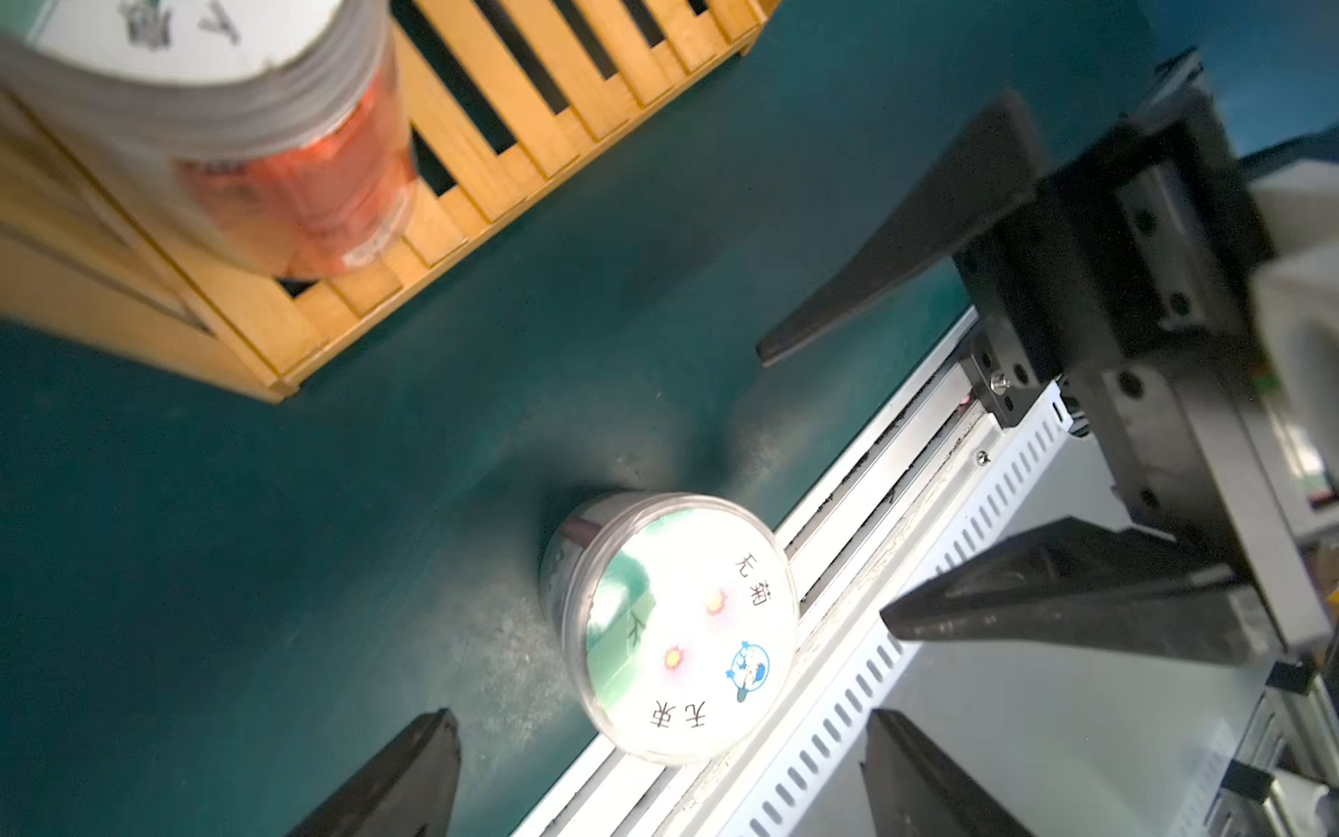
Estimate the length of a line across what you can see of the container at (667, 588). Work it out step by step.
True size ≈ 8.1 cm
Edges: (565, 662), (790, 576)
Size in pixels = √((790 - 565)² + (662 - 576)²) = 241 px
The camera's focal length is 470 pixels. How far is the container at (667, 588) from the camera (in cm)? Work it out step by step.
Depth = focal length · true size / size in pixels = 470 · 8.1 / 241 = 15.8 cm
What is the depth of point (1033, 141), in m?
0.118
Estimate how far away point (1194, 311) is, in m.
0.122
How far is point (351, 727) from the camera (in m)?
0.192
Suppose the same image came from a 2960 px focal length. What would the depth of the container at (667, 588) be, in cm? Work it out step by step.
Depth = focal length · true size / size in pixels = 2960 · 8.1 / 241 = 99.5 cm
